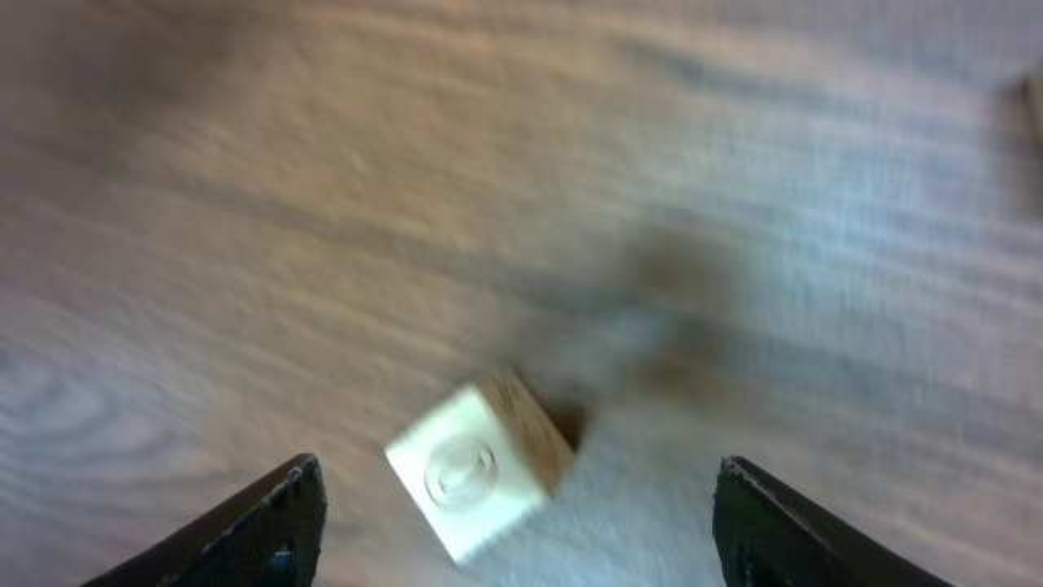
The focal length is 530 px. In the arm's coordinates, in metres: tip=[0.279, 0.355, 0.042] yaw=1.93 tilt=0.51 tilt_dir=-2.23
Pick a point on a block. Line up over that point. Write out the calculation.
Block: pixel (479, 459)
Where the gripper would land: (569, 420)
Error right in the picture ≈ -0.015 m
Error up in the picture ≈ -0.003 m
Picture right, in the arm's axes = (cos(yaw), sin(yaw)) = (cos(1.93), sin(1.93)) = (-0.352, 0.936)
Picture up, in the arm's axes = (-sin(yaw), cos(yaw)) = (-0.936, -0.352)
Move = error right * picture right + error up * picture up = -0.015 * (-0.352, 0.936) + (-0.003) * (-0.936, -0.352) = (0.008, -0.013) m
Target = tip + move = (0.279, 0.355) + (0.008, -0.013) = (0.287, 0.342) m
Distance to move = sqrt(0.008^2 + (-0.013)^2) = 0.015 m
Lined up already (within 0.02 m)? 0.015 < 0.02, so yes
